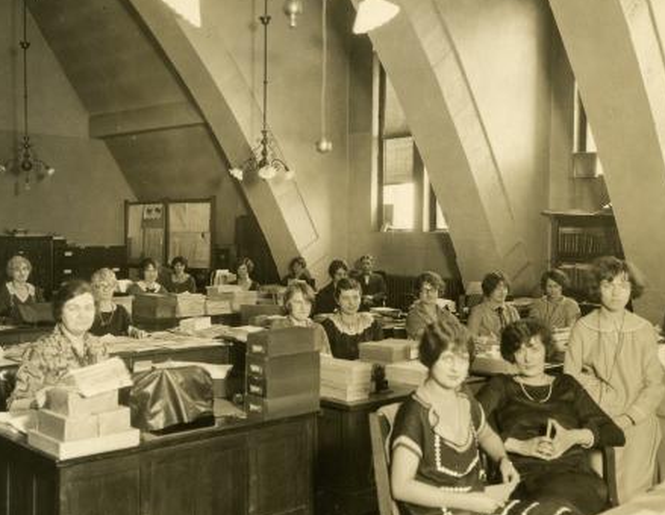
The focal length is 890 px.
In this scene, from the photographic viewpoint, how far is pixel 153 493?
3.74 meters

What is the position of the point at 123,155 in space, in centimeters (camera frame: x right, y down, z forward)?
(-391, -191, 1653)

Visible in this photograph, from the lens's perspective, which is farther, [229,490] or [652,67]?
[652,67]

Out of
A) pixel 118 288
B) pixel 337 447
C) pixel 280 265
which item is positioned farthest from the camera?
pixel 280 265

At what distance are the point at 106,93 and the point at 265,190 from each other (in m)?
4.50

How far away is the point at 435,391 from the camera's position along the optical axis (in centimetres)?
339

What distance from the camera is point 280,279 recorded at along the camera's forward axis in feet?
44.9

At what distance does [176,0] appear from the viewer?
181 inches

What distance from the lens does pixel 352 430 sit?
14.9 feet

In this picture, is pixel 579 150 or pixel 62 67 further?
pixel 62 67

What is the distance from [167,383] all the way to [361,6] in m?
2.18

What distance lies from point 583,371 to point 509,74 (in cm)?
696

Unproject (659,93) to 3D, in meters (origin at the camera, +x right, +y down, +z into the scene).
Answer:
(3.16, -1.58, 8.88)

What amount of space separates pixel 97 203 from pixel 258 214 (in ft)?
14.5

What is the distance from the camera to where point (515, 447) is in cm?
396

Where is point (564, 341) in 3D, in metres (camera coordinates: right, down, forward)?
(1.75, 0.64, 6.82)

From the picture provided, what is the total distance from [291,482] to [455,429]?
1217 mm

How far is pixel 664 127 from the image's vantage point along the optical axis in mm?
9005

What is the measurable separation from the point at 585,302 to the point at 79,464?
8.23 m

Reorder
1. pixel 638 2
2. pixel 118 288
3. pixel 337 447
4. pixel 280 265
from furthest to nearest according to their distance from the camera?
pixel 280 265
pixel 118 288
pixel 638 2
pixel 337 447

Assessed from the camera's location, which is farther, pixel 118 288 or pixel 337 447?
pixel 118 288

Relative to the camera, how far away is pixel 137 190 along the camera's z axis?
668 inches

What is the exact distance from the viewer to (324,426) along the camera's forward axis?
4.61m
